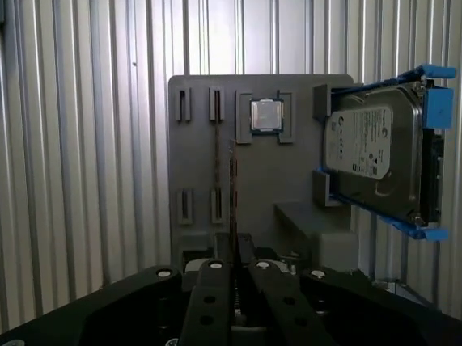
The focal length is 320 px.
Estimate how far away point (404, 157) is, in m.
0.224
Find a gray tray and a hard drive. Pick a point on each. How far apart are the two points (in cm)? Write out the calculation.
Gray tray: at (273, 192), depth ≈ 35.9 cm
Hard drive: at (370, 148), depth ≈ 26.3 cm
Offset across the image ≈ 7.8 cm
Depth offset = 35.9 − 26.3 = 9.6 cm
Distance = √(offset across the image² + depth offset²) = √(7.8² + 9.6²) = 12.4 cm
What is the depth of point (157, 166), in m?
0.359
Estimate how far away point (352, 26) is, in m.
0.354
